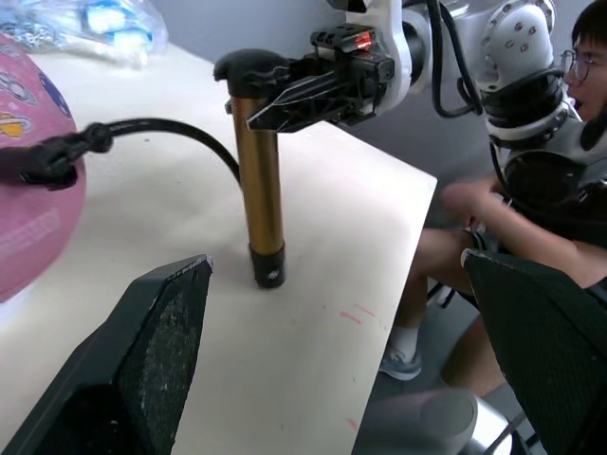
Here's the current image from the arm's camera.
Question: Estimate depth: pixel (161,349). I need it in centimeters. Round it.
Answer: Somewhere near 7 centimetres.

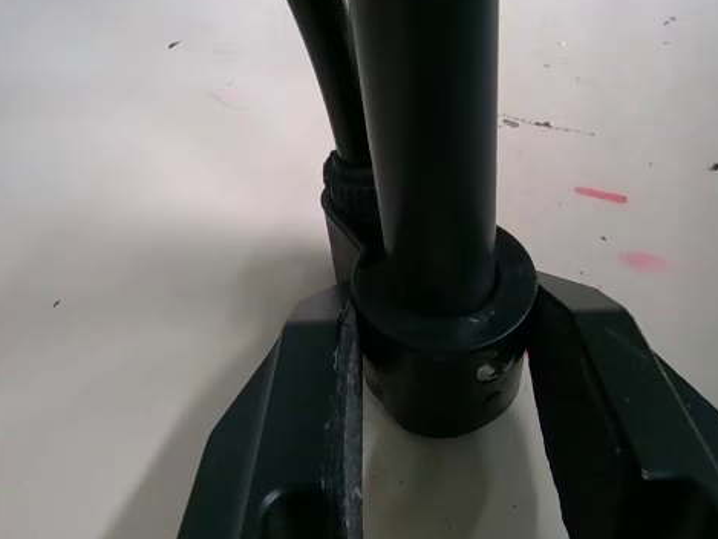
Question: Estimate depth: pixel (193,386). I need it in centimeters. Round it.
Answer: Somewhere near 10 centimetres.

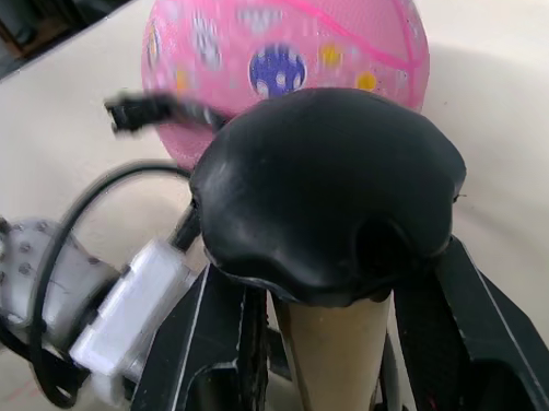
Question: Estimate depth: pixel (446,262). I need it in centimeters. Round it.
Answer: Somewhere near 7 centimetres.

